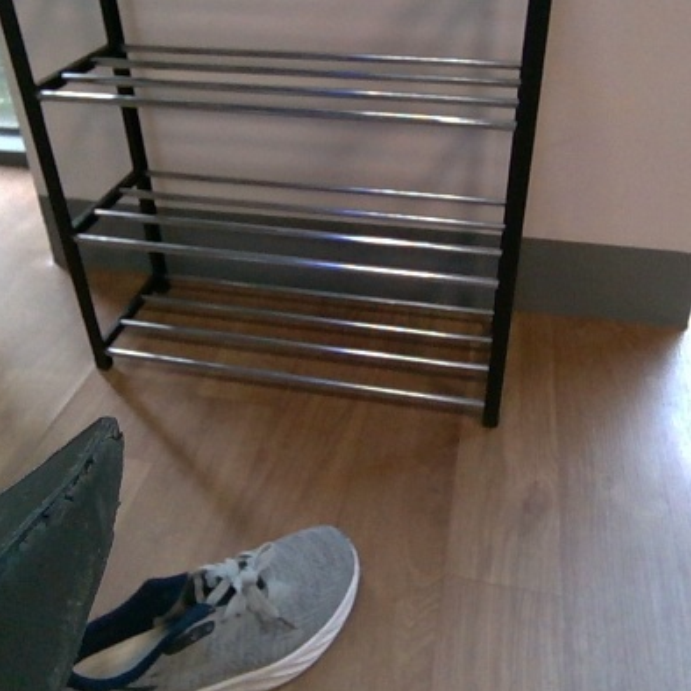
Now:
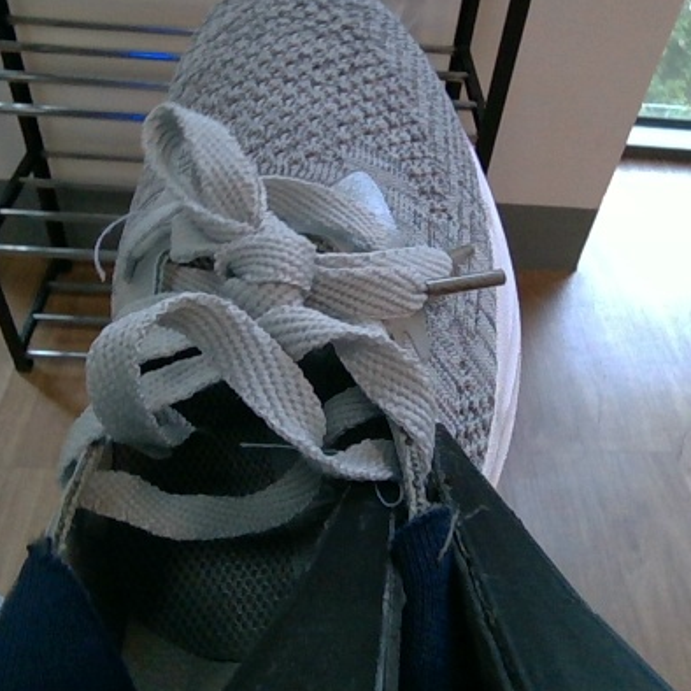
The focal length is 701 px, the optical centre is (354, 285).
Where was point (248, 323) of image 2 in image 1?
moved
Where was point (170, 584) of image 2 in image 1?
moved
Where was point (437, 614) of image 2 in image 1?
on the gripper
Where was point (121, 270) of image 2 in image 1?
moved
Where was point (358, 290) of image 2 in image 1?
moved
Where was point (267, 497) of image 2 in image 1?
moved
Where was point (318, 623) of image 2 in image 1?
on the gripper
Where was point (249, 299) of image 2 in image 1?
moved
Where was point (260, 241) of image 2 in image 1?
moved
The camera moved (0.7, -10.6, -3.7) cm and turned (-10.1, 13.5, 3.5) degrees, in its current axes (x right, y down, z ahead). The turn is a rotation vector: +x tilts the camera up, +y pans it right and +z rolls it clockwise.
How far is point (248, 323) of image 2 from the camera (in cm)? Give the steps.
In image 1: it moved, so can't triangulate
Estimated depth: about 8.4 cm
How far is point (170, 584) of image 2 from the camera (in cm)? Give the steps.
In image 1: it moved, so can't triangulate
Estimated depth: about 10.2 cm
